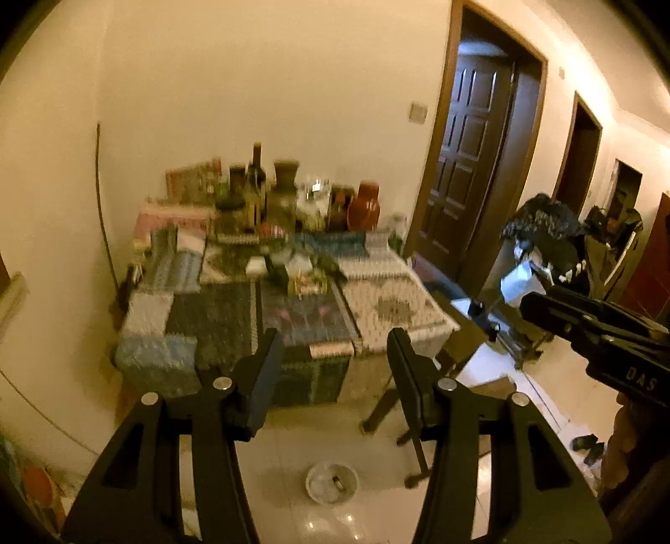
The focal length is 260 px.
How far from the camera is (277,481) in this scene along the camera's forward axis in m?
0.721

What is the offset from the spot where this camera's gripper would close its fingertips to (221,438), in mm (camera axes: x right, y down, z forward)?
(-33, 14, -73)

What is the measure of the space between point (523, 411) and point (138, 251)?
2.668 ft

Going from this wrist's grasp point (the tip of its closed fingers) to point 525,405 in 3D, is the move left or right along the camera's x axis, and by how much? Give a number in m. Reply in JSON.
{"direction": "right", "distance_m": 0.066}

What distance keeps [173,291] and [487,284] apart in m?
1.969

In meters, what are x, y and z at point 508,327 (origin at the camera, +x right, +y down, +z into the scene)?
(1.191, 0.391, 1.439)

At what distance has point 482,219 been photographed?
1.658 meters

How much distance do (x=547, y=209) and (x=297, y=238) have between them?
65.62 inches

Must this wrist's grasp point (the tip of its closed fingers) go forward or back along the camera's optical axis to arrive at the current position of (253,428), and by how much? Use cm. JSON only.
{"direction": "back", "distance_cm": 5.8}

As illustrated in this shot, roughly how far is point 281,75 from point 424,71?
2.005 feet

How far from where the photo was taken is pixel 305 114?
84.9 centimetres

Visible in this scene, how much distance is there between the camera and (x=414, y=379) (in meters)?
0.085

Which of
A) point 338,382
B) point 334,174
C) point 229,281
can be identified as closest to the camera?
point 338,382

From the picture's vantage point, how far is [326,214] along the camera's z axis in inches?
37.20

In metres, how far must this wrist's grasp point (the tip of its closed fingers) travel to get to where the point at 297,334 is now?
0.378

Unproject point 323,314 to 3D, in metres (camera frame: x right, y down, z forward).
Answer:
(-0.024, 0.095, 0.549)

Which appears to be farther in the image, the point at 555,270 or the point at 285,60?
the point at 555,270

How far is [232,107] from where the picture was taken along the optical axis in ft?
2.470

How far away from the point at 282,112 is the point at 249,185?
33.7cm

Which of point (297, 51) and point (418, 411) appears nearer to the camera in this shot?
point (418, 411)

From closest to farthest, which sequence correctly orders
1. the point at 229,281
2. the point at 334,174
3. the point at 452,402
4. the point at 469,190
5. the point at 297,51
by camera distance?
the point at 452,402 → the point at 229,281 → the point at 297,51 → the point at 334,174 → the point at 469,190

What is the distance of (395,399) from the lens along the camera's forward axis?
765mm

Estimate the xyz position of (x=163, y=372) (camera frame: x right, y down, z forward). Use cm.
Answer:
(-31.9, 19.0, 37.3)

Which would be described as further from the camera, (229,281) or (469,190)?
(469,190)

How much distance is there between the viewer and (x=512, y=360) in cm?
132.0

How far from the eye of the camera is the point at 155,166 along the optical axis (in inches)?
30.37

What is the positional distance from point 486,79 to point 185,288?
214.4 cm
